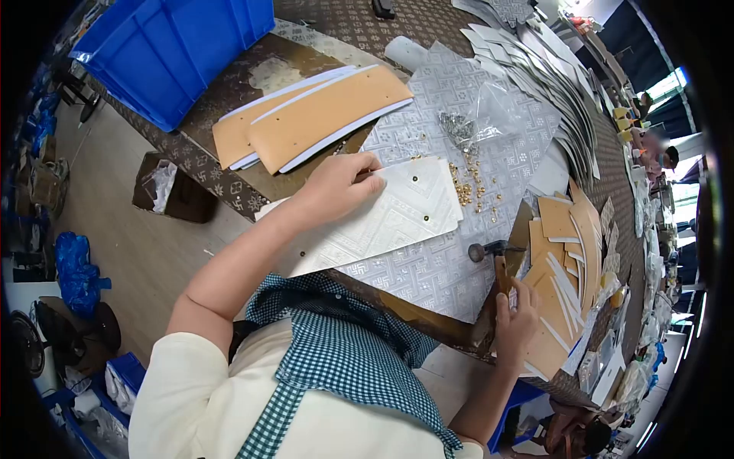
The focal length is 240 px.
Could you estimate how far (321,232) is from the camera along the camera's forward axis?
328 millimetres

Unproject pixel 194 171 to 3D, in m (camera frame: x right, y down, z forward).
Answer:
(-0.296, -0.105, 0.338)

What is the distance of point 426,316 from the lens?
0.35 meters

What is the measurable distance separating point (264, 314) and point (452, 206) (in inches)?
15.24

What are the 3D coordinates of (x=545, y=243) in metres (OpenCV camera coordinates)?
(0.414, 0.032, 0.396)

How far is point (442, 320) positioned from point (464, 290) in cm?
6.4

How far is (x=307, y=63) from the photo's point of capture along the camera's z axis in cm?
37.5

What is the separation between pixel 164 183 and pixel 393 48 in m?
1.04

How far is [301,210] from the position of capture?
24.9cm

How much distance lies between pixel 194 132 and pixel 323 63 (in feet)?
0.93

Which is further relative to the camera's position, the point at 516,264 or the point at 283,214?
the point at 516,264

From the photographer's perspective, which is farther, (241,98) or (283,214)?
(241,98)

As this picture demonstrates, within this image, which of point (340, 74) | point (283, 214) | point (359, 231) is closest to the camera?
point (283, 214)

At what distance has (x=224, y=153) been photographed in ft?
1.07

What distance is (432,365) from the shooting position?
3.588 feet

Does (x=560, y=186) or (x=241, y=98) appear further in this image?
(x=560, y=186)

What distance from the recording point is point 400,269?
351 millimetres

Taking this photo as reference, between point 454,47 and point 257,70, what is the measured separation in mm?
496

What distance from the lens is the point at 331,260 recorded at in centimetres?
32.8

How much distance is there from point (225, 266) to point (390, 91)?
0.39 metres

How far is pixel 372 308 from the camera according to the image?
506 mm

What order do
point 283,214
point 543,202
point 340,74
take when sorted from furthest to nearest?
1. point 543,202
2. point 340,74
3. point 283,214

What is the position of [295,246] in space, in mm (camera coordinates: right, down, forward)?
(-90, 25, 327)
